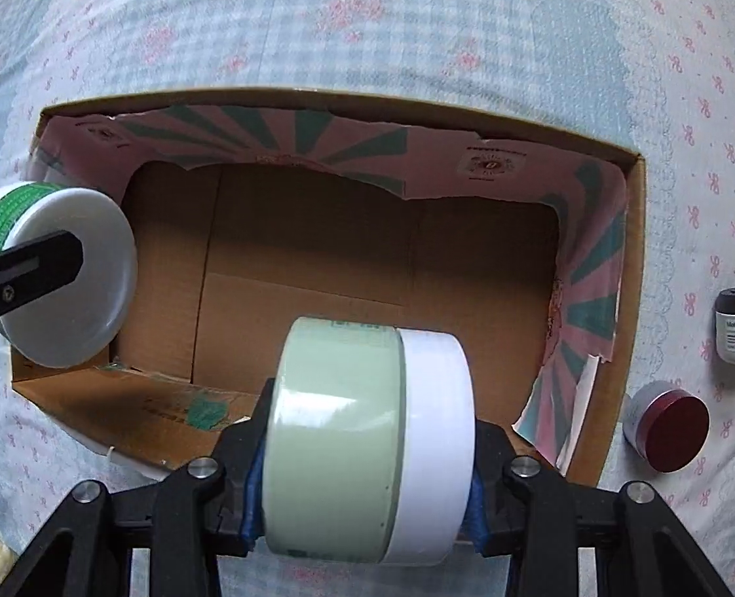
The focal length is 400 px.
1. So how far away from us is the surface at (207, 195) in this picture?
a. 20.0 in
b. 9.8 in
b
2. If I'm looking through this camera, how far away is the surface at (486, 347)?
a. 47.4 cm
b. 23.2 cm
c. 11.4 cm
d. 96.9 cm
b
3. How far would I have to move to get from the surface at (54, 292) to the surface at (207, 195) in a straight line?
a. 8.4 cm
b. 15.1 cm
b
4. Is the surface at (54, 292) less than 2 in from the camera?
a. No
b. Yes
a
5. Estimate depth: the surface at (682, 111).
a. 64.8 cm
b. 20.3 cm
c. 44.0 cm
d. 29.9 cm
b
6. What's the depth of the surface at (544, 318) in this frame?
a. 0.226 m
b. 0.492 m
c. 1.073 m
a
